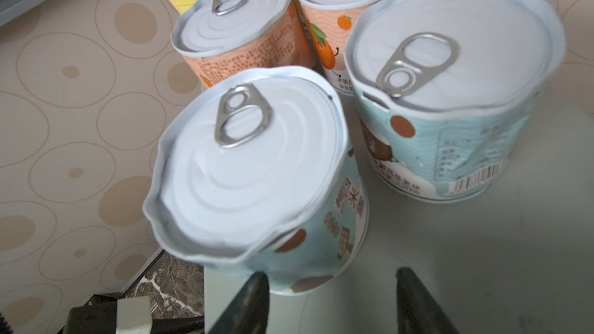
**What's the distance from the claw tips to the lid at [240, 10] in centimetres? Roughly is fine. Spell it out.**
fourteen centimetres

**The gripper tips — how far from the blue can at [455, 50] in centimetres? Roughly is fine. Spell it out.**
nine centimetres

